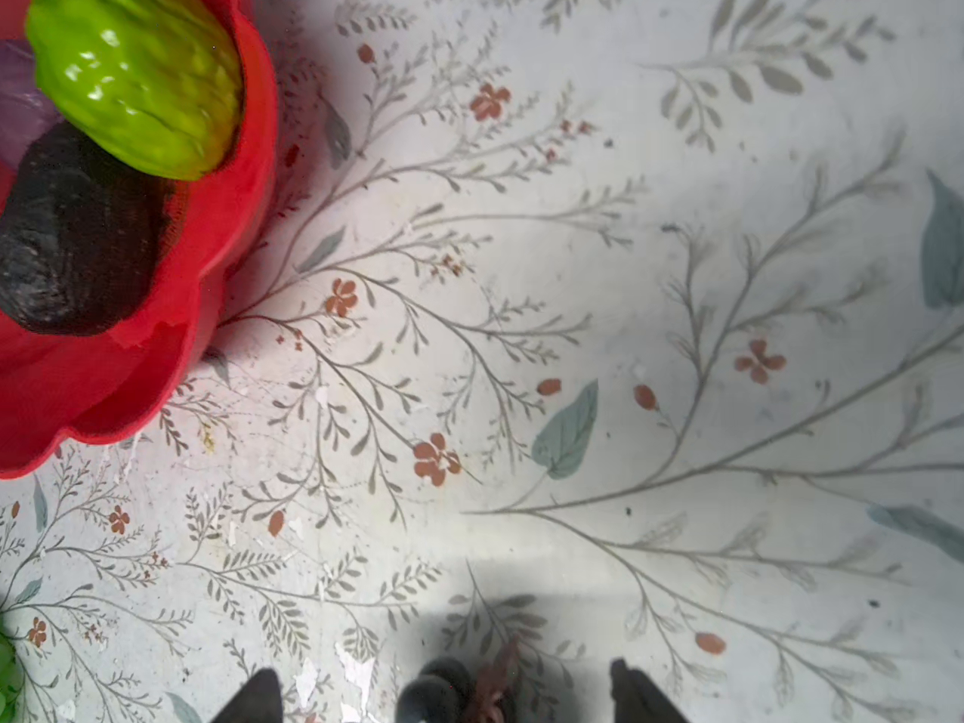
- Is a leftward sweep from the image centre the one that risks meeting the bumpy lime-green fruit @ [137, 63]?
- yes
- Which side should I shove the bumpy lime-green fruit @ [137, 63] from, right or left, so it slides out of the frame across the more distant side edge?
- left
